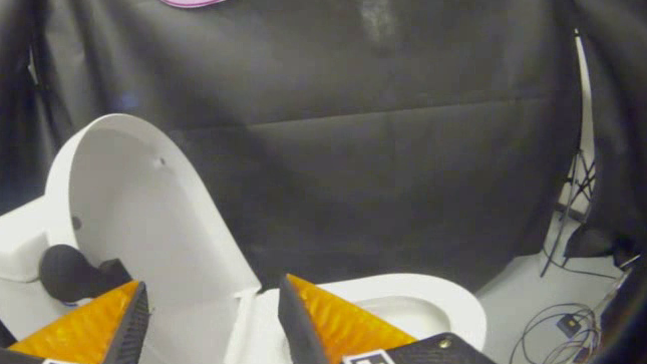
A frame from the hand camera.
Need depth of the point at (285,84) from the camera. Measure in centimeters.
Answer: Depth: 67.8 cm.
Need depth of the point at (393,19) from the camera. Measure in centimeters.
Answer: Depth: 64.3 cm.
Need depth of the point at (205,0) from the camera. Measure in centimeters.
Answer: Depth: 59.3 cm.
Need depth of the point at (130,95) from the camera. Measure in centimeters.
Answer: Depth: 63.7 cm.
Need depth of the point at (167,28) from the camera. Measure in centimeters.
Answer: Depth: 60.6 cm.
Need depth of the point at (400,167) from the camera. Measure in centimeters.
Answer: Depth: 75.2 cm.
